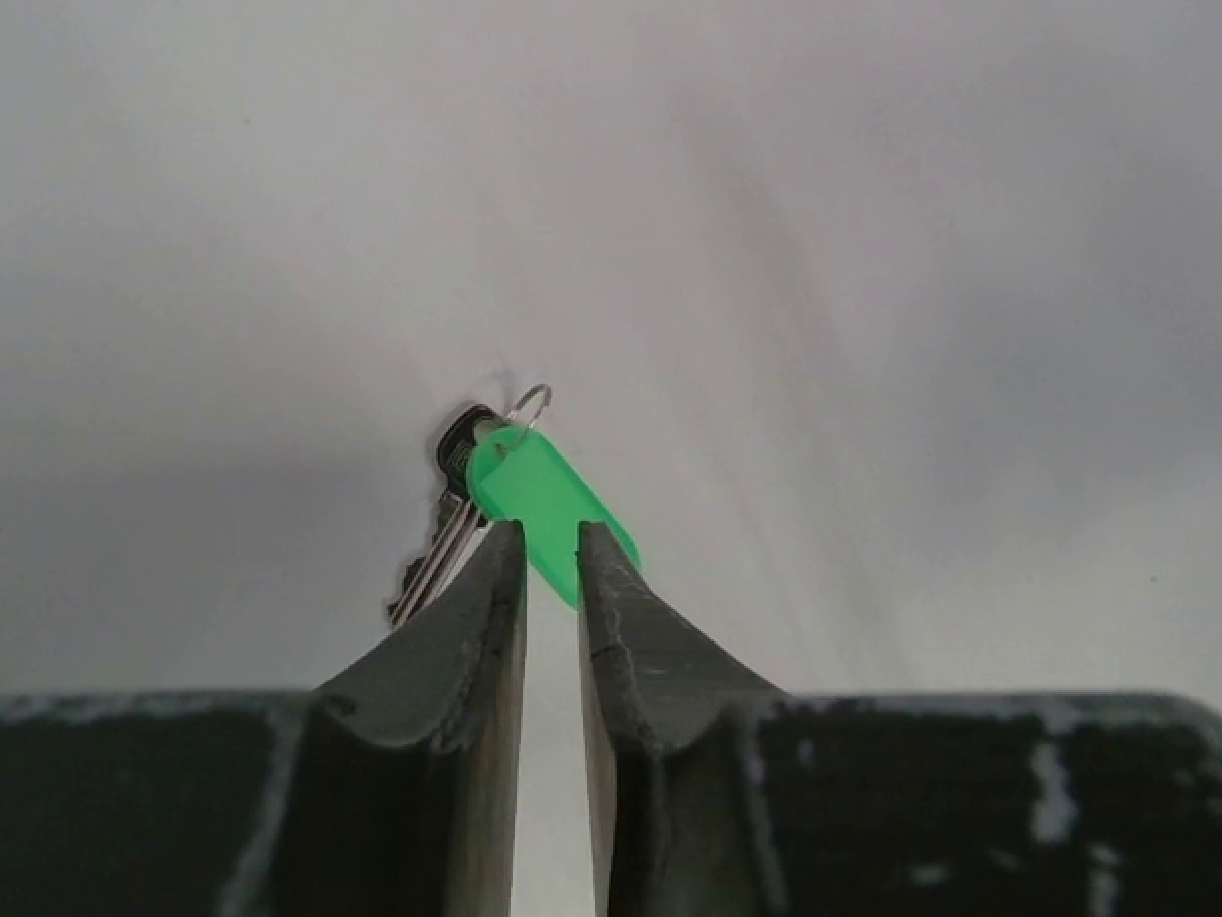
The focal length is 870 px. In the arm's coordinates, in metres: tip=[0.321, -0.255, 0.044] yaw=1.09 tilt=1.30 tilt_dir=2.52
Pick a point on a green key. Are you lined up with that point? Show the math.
Green key: at (527, 487)
Where the gripper would land if it went straight down: (471, 586)
Error right in the picture: about 0.011 m
Error up in the picture: about 0.023 m
Picture right, in the arm's axes = (cos(yaw), sin(yaw)) = (cos(1.09), sin(1.09)) = (0.462, 0.887)
Picture up, in the arm's axes = (-sin(yaw), cos(yaw)) = (-0.887, 0.462)
Move = error right * picture right + error up * picture up = 0.011 * (0.462, 0.887) + 0.023 * (-0.887, 0.462) = (-0.015, 0.020) m
New position = tip + move = (0.321, -0.255) + (-0.015, 0.020) = (0.306, -0.235) m
Length of the move = sqrt((-0.015)^2 + 0.020^2) = 0.025 m
Lined up (within 0.02 m)? 0.025 >= 0.02, so no
